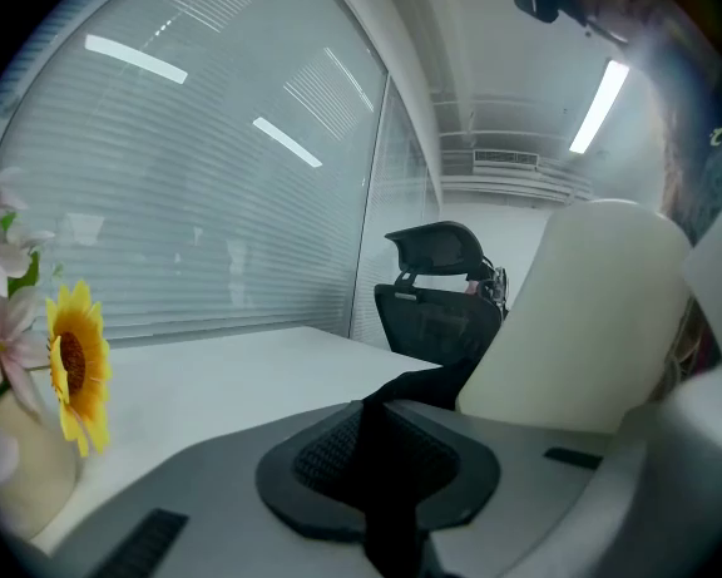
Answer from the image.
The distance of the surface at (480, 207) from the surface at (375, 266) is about 278.4 cm.
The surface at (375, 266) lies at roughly 103.8 cm from the camera.
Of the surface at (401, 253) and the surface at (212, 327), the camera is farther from the surface at (401, 253).
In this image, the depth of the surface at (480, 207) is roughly 268.8 cm.
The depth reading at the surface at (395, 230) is 124.4 cm.
